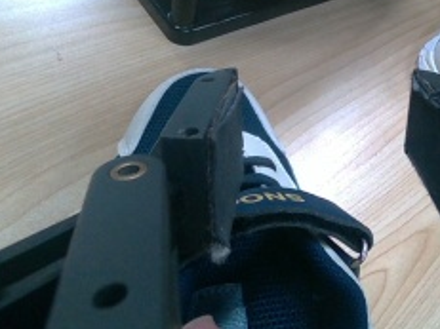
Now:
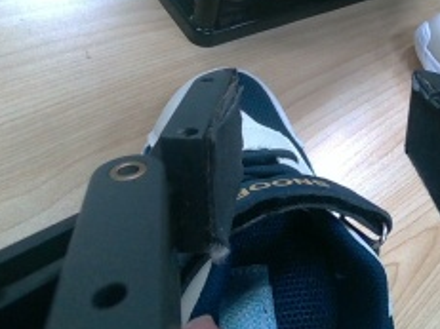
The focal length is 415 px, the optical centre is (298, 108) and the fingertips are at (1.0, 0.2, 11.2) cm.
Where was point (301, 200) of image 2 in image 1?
[272, 219]
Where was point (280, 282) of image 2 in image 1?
[256, 302]
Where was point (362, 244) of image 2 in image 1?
[340, 264]
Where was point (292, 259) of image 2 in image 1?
[268, 278]
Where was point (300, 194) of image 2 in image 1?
[270, 212]
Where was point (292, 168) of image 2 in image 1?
[269, 177]
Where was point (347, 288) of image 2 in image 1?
[325, 309]
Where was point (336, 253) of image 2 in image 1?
[313, 274]
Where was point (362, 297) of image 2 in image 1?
[341, 319]
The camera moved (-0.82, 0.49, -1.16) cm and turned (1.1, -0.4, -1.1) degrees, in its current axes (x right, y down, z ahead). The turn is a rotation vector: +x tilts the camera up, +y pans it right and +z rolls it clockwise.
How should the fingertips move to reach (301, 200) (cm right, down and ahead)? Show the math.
Match in image 1: (272, 219)
Lens distortion: small
With the camera's turn undone = (272, 219) rotated by (-1.1, 0.4, 1.1) degrees = (273, 227)
Disparity in x = 273 − 301 = -28 px
Pixels from centre = 273 − 298 = -25 px
Depth = (focal length × move right − pixels from centre × move ahead) ÷ disparity = (415 × (-0.82) − (-25) × (-1.16)) ÷ (-28) = (-340.3 − 29) ÷ (-28) = -369.3 ÷ (-28) = 13.2 cm
Right of the camera = (x − centre x) × depth ÷ focal length = (301 − 298) × 13.2 ÷ 415 = 0.1 cm
Down from the camera = (y − centre y) × depth ÷ focal length = (200 − 108) × 13.2 ÷ 415 = 2.9 cm
From the fingertips = (right, down, depth) − fingertips = (0.1, 2.9, 13.2) − (1.0, 0.2, 11.2) = (-0.9, 2.7, 2.0) cm
Between the fingers? no
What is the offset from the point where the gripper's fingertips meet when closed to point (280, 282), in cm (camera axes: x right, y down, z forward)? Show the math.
Match in image 1: (256, 302)
Lens distortion: small
With the camera's turn undone = (256, 302) rotated by (-1.1, 0.4, 1.1) degrees = (255, 311)
Disparity in y = 311 − 282 = 29 px
Pixels from centre = 311 − 108 = 203 px
Depth = (focal length × move down − pixels from centre × move ahead) ÷ disparity = (415 × 0.49 − 203 × (-1.16)) ÷ 29 = (203.35 − (-235.48)) ÷ 29 = 438.83 ÷ 29 = 15.1 cm
Right of the camera = (x − centre x) × depth ÷ focal length = (280 − 298) × 15.1 ÷ 415 = -0.7 cm
Down from the camera = (y − centre y) × depth ÷ focal length = (282 − 108) × 15.1 ÷ 415 = 6.3 cm
From the fingertips = (right, down, depth) − fingertips = (-0.7, 6.3, 15.1) − (1.0, 0.2, 11.2) = (-1.7, 6.1, 3.9) cm
Between the fingers? no
